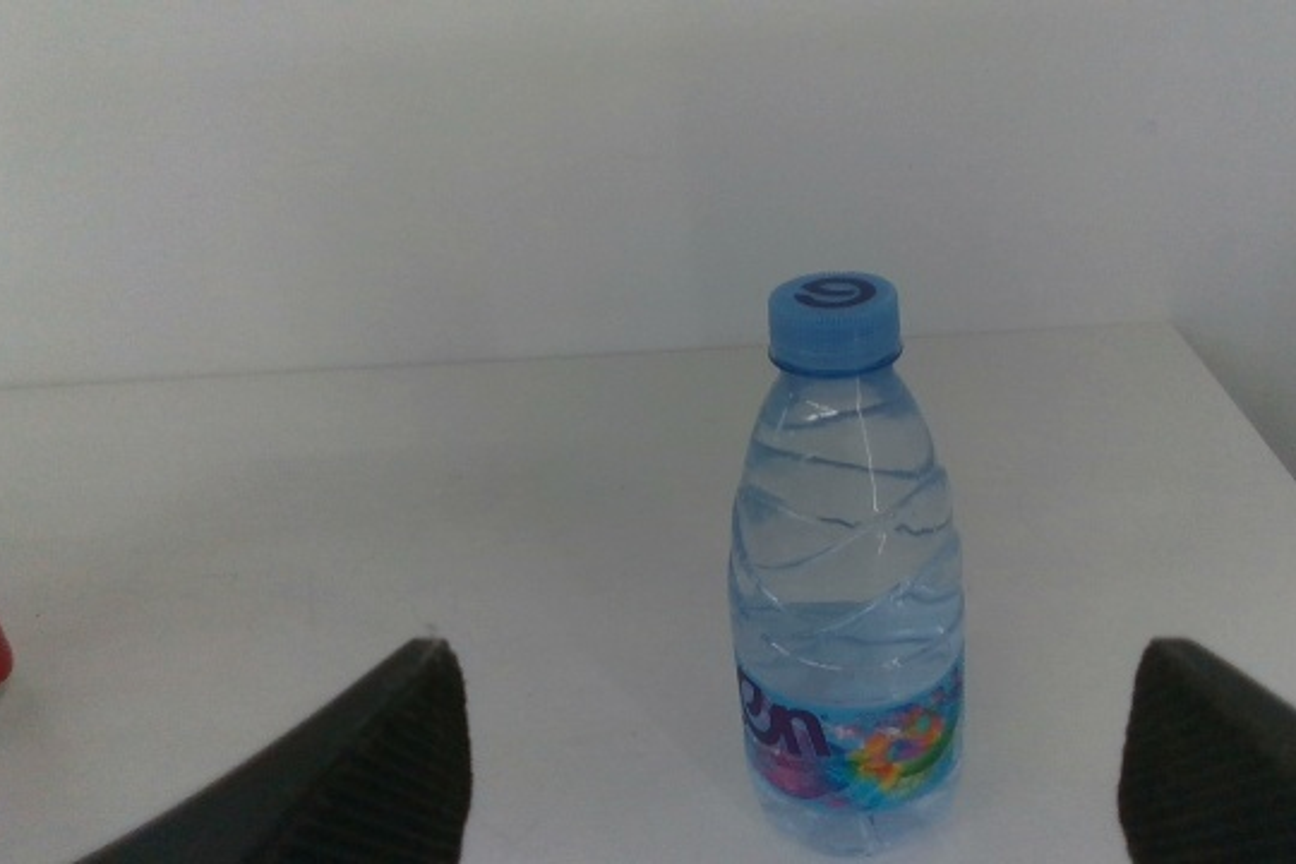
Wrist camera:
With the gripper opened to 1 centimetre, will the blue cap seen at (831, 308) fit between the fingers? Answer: No
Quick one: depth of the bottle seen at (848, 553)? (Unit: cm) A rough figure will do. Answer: 27
